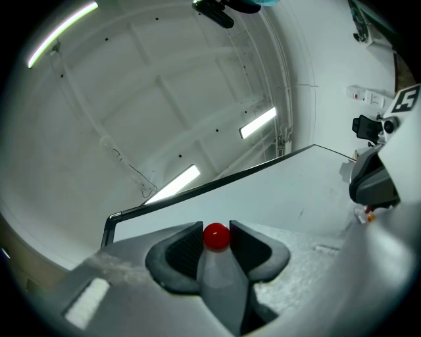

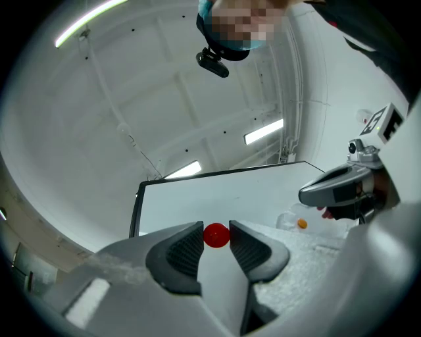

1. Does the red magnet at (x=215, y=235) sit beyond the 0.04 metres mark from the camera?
Yes
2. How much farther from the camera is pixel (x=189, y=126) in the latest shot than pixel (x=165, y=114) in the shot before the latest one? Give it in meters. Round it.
0.4 metres
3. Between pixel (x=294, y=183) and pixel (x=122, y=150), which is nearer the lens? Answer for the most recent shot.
Pixel (x=294, y=183)
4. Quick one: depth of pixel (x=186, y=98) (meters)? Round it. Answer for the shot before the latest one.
1.7 metres
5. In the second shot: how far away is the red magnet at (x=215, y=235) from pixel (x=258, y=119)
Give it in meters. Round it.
3.3 metres
